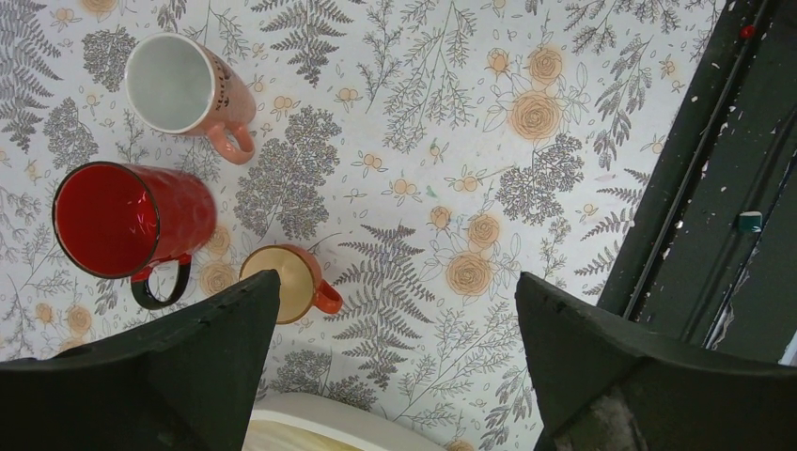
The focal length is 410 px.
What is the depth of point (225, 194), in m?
0.377
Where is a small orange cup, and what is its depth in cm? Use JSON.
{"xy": [305, 290], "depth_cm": 32.2}
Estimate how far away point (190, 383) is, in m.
0.087
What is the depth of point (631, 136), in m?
0.333
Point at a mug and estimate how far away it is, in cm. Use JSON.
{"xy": [189, 98], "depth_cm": 32.1}
